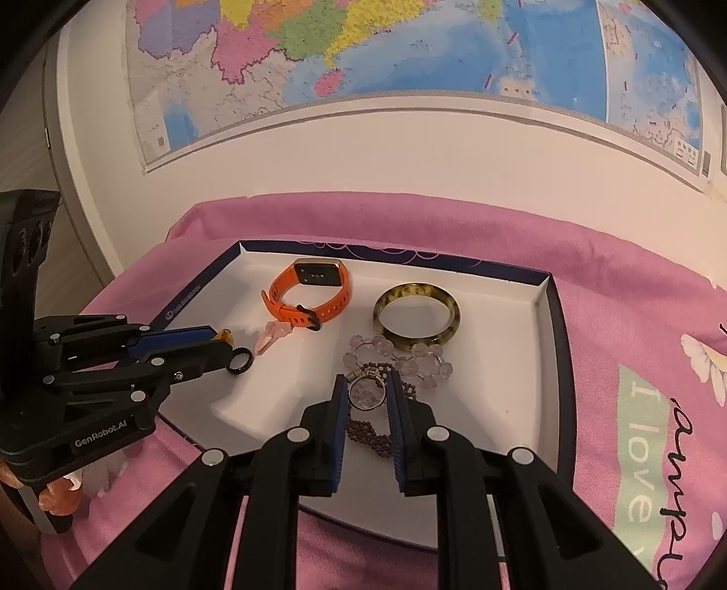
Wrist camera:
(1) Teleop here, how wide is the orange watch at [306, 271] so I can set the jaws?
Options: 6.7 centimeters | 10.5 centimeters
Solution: 6.7 centimeters
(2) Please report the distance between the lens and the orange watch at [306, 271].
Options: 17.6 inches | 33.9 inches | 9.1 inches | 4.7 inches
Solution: 9.1 inches
